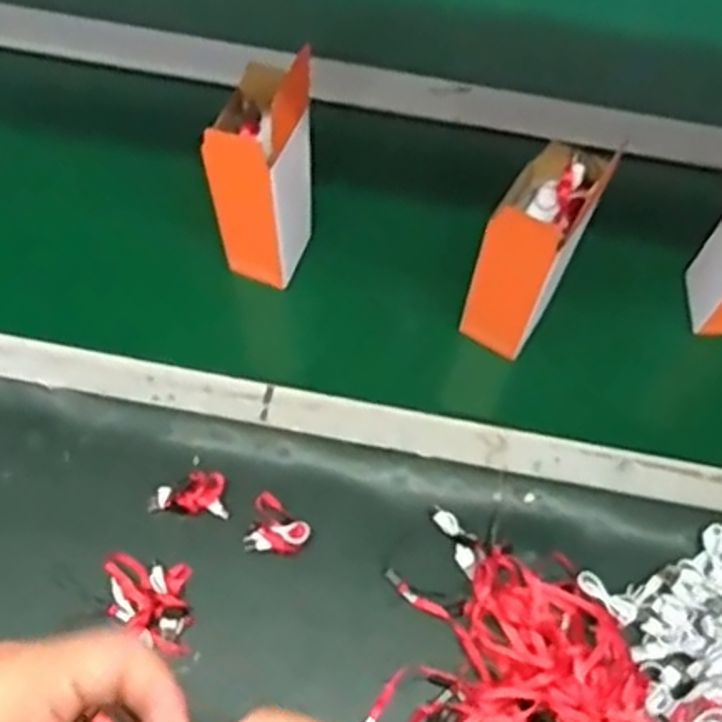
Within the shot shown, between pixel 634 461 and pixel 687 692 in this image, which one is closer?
pixel 687 692

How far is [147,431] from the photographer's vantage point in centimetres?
79.8

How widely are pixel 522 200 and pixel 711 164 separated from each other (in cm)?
28.1

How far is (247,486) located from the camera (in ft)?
2.536

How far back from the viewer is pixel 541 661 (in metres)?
0.711

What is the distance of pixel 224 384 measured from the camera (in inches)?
32.45

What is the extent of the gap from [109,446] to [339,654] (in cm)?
26.6

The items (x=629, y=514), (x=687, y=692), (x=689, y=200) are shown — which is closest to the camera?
(x=687, y=692)

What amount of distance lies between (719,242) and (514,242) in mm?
212

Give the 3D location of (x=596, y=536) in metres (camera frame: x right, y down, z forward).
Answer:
(0.195, 0.146, 0.763)

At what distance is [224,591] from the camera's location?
0.742 m

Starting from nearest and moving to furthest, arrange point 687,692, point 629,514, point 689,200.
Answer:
point 687,692
point 629,514
point 689,200

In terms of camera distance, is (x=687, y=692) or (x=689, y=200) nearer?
(x=687, y=692)

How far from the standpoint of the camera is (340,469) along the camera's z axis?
2.566ft

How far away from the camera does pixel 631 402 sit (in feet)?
3.117

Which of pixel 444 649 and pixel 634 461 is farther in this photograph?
pixel 634 461

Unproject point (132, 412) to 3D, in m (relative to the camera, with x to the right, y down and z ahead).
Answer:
(-0.199, 0.046, 0.807)

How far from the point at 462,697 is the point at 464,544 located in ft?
0.411

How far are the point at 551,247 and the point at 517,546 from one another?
0.244 metres

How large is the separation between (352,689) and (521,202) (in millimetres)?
393

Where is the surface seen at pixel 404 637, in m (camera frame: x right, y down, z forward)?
(0.035, 0.224, 0.731)

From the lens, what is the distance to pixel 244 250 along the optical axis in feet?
2.722

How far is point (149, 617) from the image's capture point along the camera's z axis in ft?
2.351
